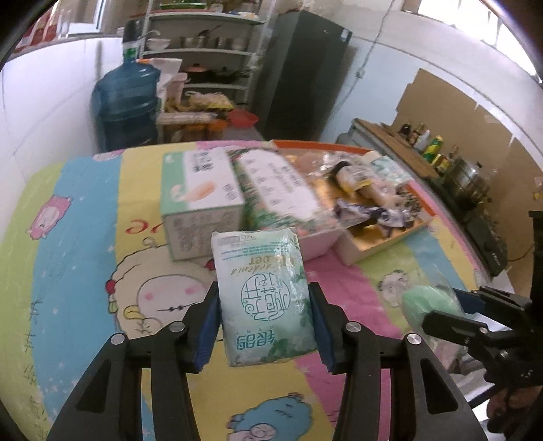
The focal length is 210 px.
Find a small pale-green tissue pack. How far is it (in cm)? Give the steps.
Position in the image: (263, 299)
Edge pixels: (219, 301), (308, 289)
Apparent size = sqrt((308 - 219)^2 + (301 - 289)^2) = 90 px
Real size: about 4.7 cm
Distance from the camera = focal length * real size / apparent size = 210 * 4.7 / 90 = 11.0 cm
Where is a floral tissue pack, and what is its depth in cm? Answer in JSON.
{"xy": [278, 190], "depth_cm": 19.4}
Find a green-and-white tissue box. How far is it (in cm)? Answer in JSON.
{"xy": [200, 200], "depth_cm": 15.3}
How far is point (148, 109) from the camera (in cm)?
64.6
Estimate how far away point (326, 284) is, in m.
0.211
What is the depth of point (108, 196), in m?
0.210
